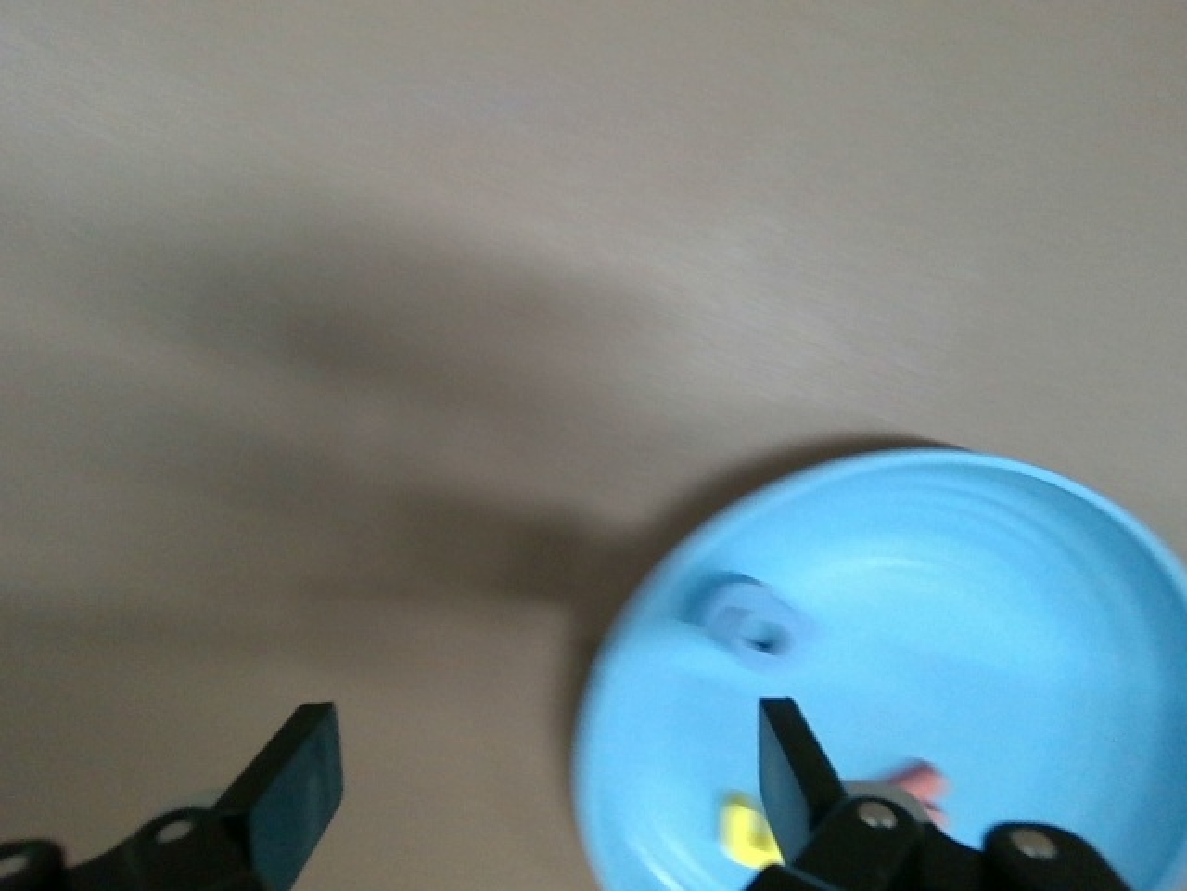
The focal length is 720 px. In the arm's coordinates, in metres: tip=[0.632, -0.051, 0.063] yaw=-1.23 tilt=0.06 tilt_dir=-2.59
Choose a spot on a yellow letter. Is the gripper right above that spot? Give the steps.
Yellow letter: pixel (746, 830)
Spot straight below the gripper: (558, 600)
Offset right in the image ≈ 0.061 m
Offset up in the image ≈ -0.078 m
Image right, in the arm's axes = (cos(yaw), sin(yaw)) = (cos(-1.23), sin(-1.23)) = (0.334, -0.942)
Image up, in the arm's axes = (-sin(yaw), cos(yaw)) = (0.942, 0.334)
Move = offset right × image right + offset up × image up = 0.061 × (0.334, -0.942) + (-0.078) × (0.942, 0.334) = (-0.053, -0.084) m
New position = tip + move = (0.632, -0.051) + (-0.053, -0.084) = (0.579, -0.135) m
Length of the move = √((-0.053)² + (-0.084)²) = 0.099 m
Lined up (within 0.02 m)? 0.099 ≥ 0.02, so no
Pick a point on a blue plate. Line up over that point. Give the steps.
Blue plate: pixel (1039, 557)
Spot straight below the gripper: (558, 600)
Offset right in the image ≈ 0.149 m
Offset up in the image ≈ 0.015 m
Image right, in the arm's axes = (cos(yaw), sin(yaw)) = (cos(-1.23), sin(-1.23)) = (0.334, -0.942)
Image up, in the arm's axes = (-sin(yaw), cos(yaw)) = (0.942, 0.334)
Move = offset right × image right + offset up × image up = 0.149 × (0.334, -0.942) + 0.015 × (0.942, 0.334) = (0.064, -0.135) m
New position = tip + move = (0.632, -0.051) + (0.064, -0.135) = (0.696, -0.186) m
Length of the move = √(0.064² + (-0.135)²) = 0.149 m
Lined up already (within 0.02 m)? 0.149 ≥ 0.02, so no
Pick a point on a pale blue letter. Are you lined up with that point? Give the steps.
Pale blue letter: pixel (748, 617)
Spot straight below the gripper: (558, 600)
Offset right in the image ≈ 0.059 m
Offset up in the image ≈ -0.003 m
Image right, in the arm's axes = (cos(yaw), sin(yaw)) = (cos(-1.23), sin(-1.23)) = (0.334, -0.942)
Image up, in the arm's axes = (-sin(yaw), cos(yaw)) = (0.942, 0.334)
Move = offset right × image right + offset up × image up = 0.059 × (0.334, -0.942) + (-0.003) × (0.942, 0.334) = (0.017, -0.057) m
New position = tip + move = (0.632, -0.051) + (0.017, -0.057) = (0.649, -0.108) m
Length of the move = √(0.017² + (-0.057)²) = 0.059 m
Lined up (within 0.02 m)? 0.059 ≥ 0.02, so no
